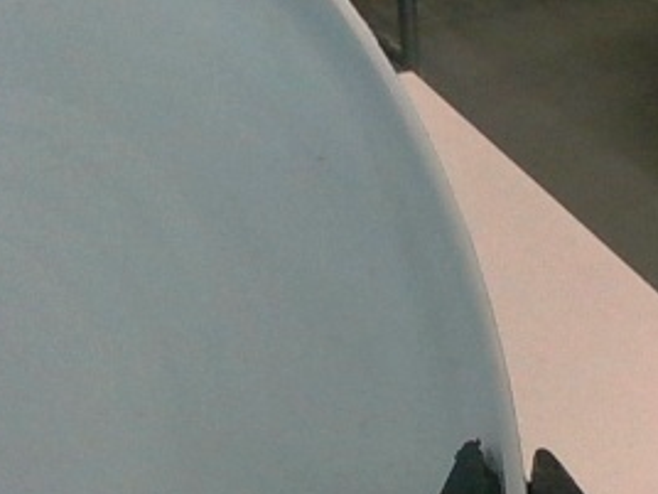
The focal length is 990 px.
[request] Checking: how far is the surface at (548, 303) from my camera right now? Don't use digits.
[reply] fifty-nine centimetres
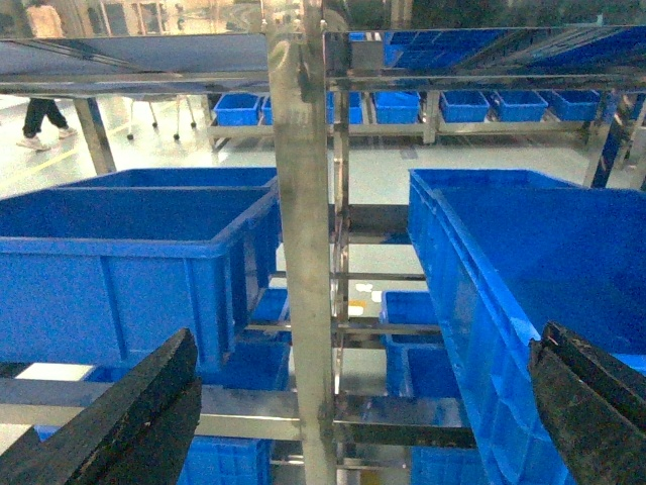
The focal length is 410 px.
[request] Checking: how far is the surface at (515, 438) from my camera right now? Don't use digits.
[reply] thirty-two centimetres
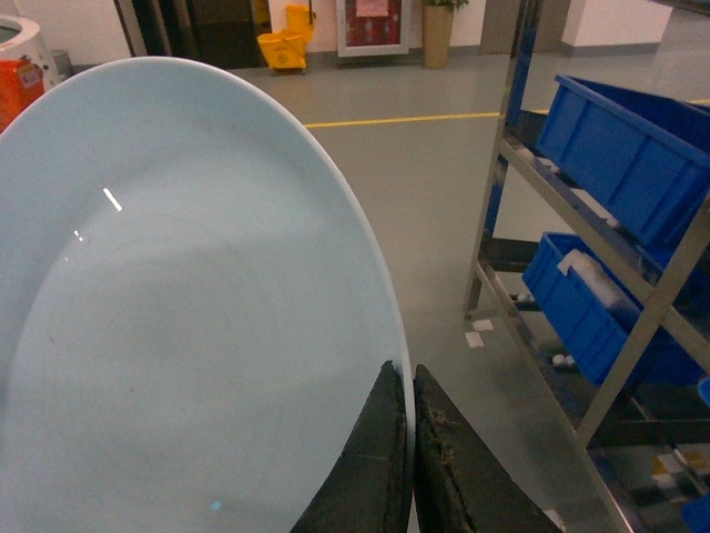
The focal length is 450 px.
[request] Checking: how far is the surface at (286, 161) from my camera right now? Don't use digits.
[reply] eleven centimetres
